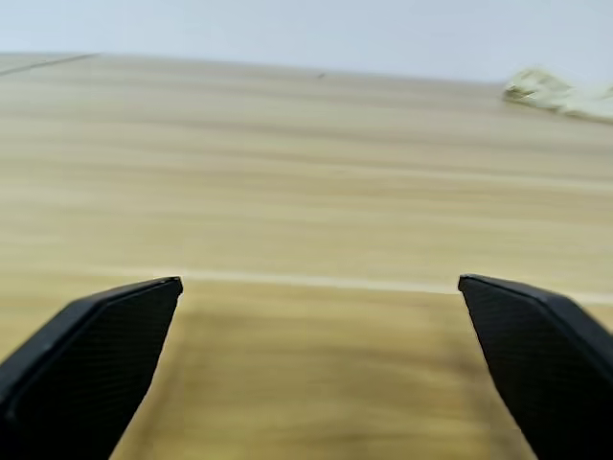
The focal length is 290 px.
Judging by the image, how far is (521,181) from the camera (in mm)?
225

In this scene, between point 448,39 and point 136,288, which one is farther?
point 448,39

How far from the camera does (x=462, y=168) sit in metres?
0.236

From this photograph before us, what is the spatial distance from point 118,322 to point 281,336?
0.056 meters

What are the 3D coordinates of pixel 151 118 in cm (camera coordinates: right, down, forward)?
(-15.6, -12.8, 28.4)

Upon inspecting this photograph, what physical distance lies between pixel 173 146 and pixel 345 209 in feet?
0.510

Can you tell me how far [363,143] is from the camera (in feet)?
0.883

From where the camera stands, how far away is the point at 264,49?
0.522 metres

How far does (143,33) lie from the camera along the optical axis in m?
0.514

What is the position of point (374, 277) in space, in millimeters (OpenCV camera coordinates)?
(29, 13, 135)

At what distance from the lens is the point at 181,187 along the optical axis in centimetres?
18.9

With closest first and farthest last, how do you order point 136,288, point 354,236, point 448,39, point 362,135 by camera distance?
point 136,288 → point 354,236 → point 362,135 → point 448,39

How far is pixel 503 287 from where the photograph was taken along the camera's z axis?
0.255 feet

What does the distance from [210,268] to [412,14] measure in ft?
1.870

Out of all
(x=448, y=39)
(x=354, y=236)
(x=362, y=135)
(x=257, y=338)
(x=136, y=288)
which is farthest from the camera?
(x=448, y=39)

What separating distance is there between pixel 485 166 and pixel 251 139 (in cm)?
20.1

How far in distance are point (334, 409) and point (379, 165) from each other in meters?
0.189

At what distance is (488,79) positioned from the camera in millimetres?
530

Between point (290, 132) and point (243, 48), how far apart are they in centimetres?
36.4

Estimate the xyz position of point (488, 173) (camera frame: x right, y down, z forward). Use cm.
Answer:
(14.0, -6.0, 23.1)

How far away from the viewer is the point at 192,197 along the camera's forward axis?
0.180m

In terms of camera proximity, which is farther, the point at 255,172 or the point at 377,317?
the point at 255,172

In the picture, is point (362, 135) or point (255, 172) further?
point (362, 135)
